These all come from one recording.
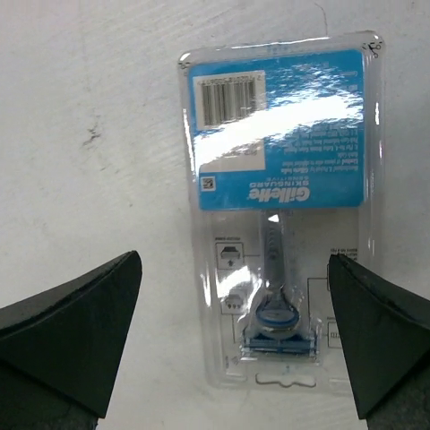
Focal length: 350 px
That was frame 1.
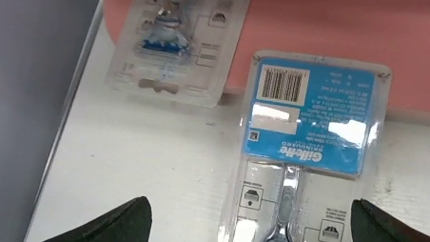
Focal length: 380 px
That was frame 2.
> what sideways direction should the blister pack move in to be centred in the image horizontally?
left
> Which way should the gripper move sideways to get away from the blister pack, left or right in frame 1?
left
